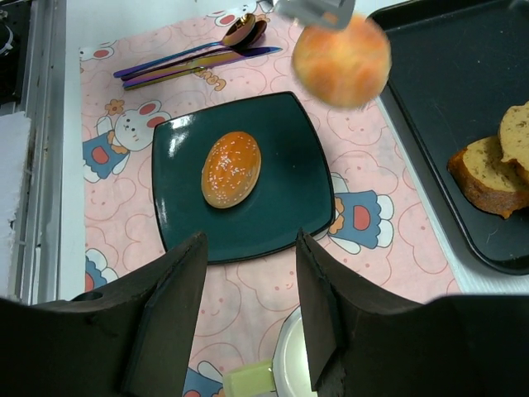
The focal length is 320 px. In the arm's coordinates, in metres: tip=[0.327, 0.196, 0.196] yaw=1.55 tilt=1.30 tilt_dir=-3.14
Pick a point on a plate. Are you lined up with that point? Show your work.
Plate: pixel (291, 198)
Spot straight below the gripper: (274, 294)
Gap right in the image ≈ 0.019 m
Gap up in the image ≈ 0.093 m
Image right, in the arm's axes = (cos(yaw), sin(yaw)) = (cos(1.55), sin(1.55)) = (0.021, 1.000)
Image up, in the arm's axes = (-sin(yaw), cos(yaw)) = (-1.000, 0.021)
Move = gap right · image right + gap up · image up = 0.019 · (0.021, 1.000) + 0.093 · (-1.000, 0.021) = (-0.093, 0.021) m
Target = tip + move = (0.327, 0.196) + (-0.093, 0.021) = (0.234, 0.217) m
Distance to move = √((-0.093)² + 0.021²) = 0.095 m
Lined up (within 0.02 m)? 0.095 ≥ 0.02, so no
